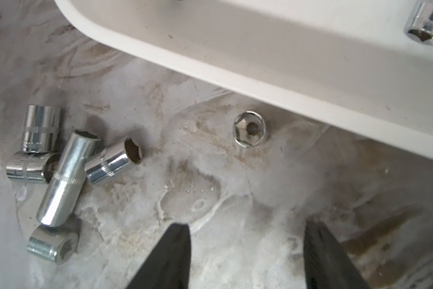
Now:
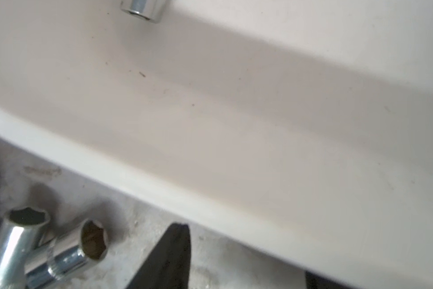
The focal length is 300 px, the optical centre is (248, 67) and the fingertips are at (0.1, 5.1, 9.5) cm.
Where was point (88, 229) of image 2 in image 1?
[129, 142]
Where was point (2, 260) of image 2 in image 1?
[70, 160]
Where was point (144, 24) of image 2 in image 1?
[173, 1]
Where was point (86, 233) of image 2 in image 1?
[128, 145]
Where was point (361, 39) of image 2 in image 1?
[329, 9]
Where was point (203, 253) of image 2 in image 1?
[210, 165]
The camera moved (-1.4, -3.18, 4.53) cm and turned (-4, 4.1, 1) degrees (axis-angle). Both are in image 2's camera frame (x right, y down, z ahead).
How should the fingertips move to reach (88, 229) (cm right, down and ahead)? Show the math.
Match in image 1: (129, 142)
Lens distortion: small
Corrected for the turn = (129, 142) rotated by (4, -4.1, -1) degrees = (107, 124)
Parallax in y = 124 − 229 = -105 px
Pixels from centre = 124 − 67 = 57 px
Depth = (focal length × move down − pixels from centre × move ahead) / parallax = (300 × (-3.18) − 57 × 4.53) / (-105) = (-954 − 258.21) / (-105) = -1212.21 / (-105) = 11.5 cm
Right of the camera ≈ -6.1 cm
Down from the camera ≈ 5.8 cm
From the fingertips = (right, down, depth) − fingertips = (-6.1, 5.8, 11.5) − (0.1, 5.1, 9.5) = (-6.2, 0.7, 2.0) cm
Would closing now pinch that exact spot? no
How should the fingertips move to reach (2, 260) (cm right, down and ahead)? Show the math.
Match in image 1: (70, 160)
Lens distortion: small
Corrected for the turn = (70, 160) rotated by (4, -4.1, -1) degrees = (45, 145)
Parallax in y = 145 − 260 = -115 px
Pixels from centre = 145 − 67 = 78 px
Depth = (focal length × move down − pixels from centre × move ahead) / parallax = (300 × (-3.18) − 78 × 4.53) / (-115) = (-954 − 353.34) / (-115) = -1307.34 / (-115) = 11.4 cm
Right of the camera ≈ -9.4 cm
Down from the camera ≈ 6.9 cm
From the fingertips = (right, down, depth) − fingertips = (-9.4, 6.9, 11.4) − (0.1, 5.1, 9.5) = (-9.5, 1.8, 1.9) cm
Would closing now pinch that exact spot? no
